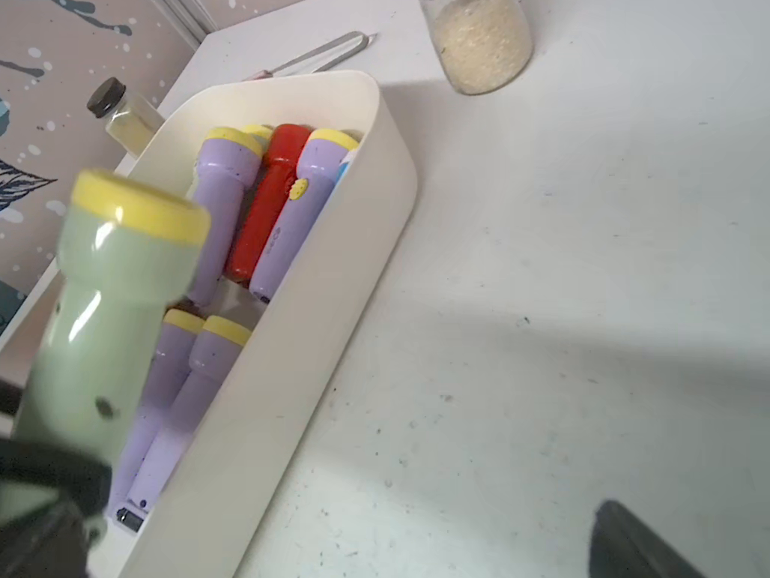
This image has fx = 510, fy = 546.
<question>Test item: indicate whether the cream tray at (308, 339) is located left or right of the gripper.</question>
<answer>Left, that's it.</answer>
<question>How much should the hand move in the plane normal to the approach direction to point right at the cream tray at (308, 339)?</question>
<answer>It's 1.7 centimeters to the left and 7.5 centimeters down in the gripper's frame.</answer>
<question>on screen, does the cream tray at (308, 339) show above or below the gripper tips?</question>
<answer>In the image, the cream tray at (308, 339) is above the gripper tips.</answer>
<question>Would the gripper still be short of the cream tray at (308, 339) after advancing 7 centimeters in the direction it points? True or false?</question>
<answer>True.</answer>
